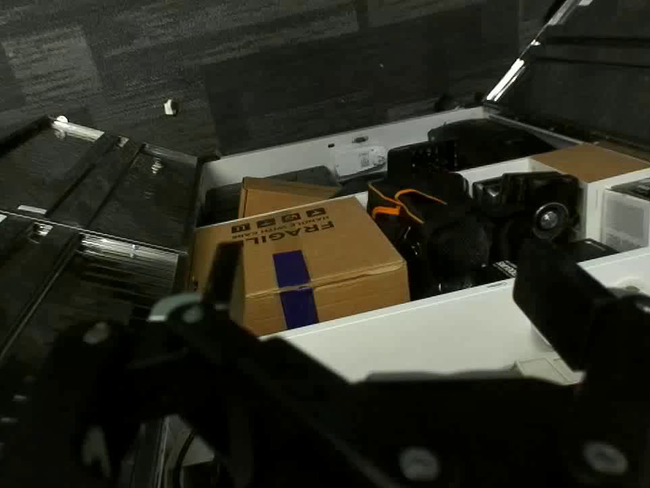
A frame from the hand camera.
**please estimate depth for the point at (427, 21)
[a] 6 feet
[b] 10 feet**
[a]

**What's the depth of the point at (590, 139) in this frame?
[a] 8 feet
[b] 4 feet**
[b]

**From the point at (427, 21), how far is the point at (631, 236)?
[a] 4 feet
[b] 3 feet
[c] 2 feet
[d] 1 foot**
[a]

